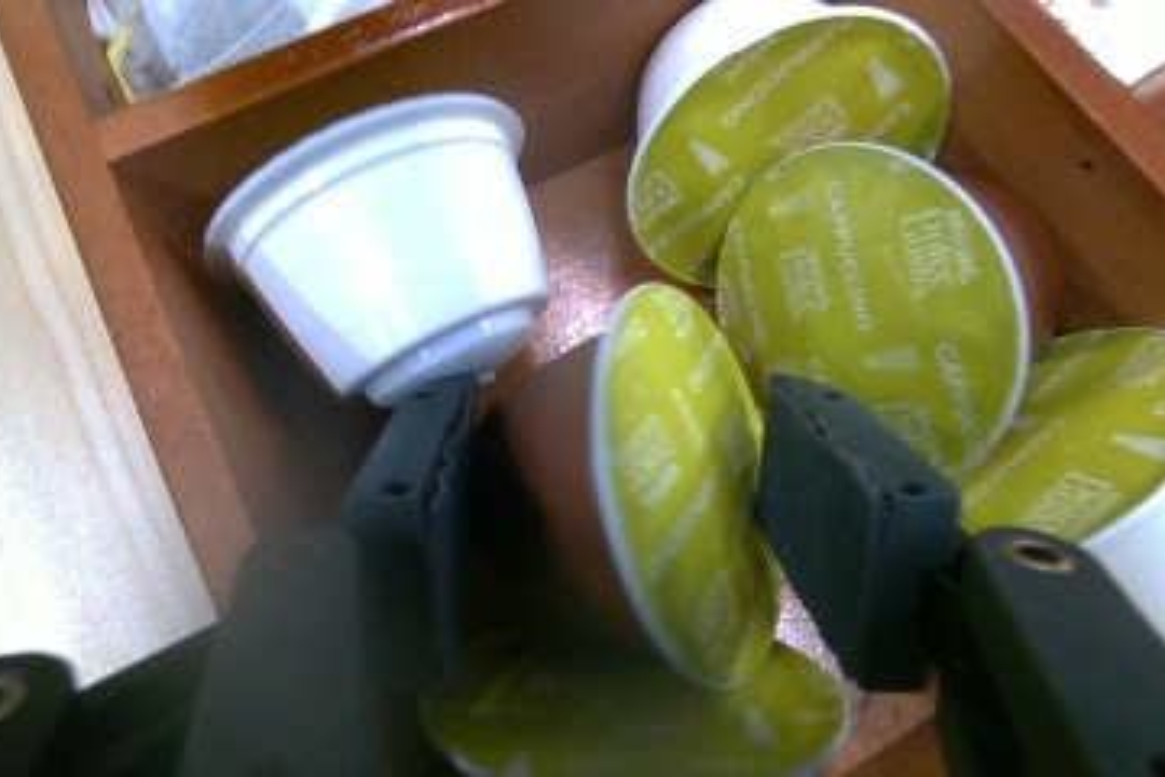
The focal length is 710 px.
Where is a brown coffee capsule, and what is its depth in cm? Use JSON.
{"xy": [668, 471], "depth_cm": 8.0}
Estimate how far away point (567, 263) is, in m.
0.140
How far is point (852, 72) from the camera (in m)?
0.103
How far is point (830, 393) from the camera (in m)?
0.092
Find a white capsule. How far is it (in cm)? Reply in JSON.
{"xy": [393, 244], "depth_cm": 9.4}
